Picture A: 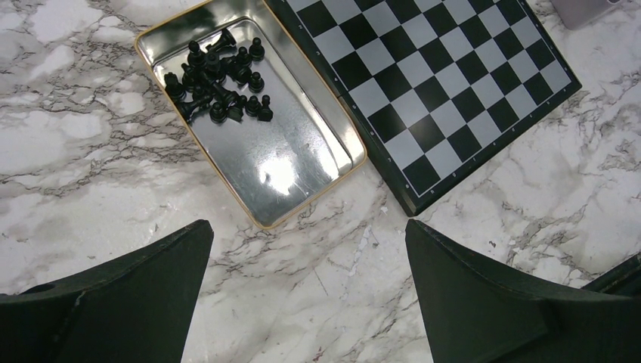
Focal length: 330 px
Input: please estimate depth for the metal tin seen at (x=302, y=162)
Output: Approximately 32.4 centimetres.
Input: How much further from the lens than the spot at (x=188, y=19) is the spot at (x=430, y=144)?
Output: Approximately 5.3 centimetres.
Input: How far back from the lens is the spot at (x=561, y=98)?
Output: Approximately 38.7 centimetres.
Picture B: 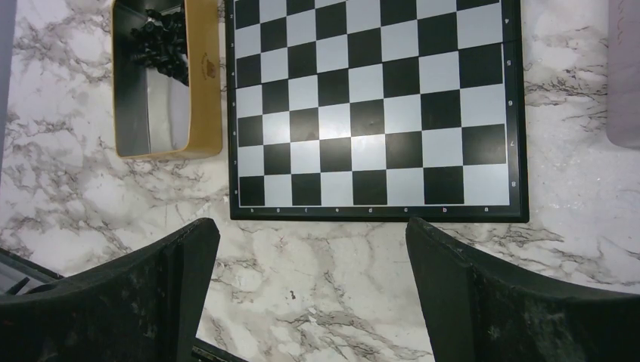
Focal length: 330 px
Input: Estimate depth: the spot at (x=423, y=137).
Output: Approximately 28.0 centimetres.
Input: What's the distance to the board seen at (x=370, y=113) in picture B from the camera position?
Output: Approximately 29.8 centimetres.
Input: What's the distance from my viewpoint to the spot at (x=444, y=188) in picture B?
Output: Approximately 27.3 centimetres.
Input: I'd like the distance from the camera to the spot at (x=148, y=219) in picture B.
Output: Approximately 43.0 centimetres.
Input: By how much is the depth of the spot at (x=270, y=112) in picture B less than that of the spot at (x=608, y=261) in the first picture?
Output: 5.2 centimetres.
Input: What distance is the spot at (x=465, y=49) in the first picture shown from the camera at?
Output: Approximately 36.6 centimetres.
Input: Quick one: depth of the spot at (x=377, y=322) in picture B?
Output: Approximately 31.1 centimetres.
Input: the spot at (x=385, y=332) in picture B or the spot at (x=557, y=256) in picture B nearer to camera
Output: The spot at (x=557, y=256) in picture B.
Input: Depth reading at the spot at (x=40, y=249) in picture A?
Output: Approximately 27.0 centimetres.
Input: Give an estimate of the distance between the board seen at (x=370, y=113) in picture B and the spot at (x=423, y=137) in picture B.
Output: Approximately 5.2 centimetres.
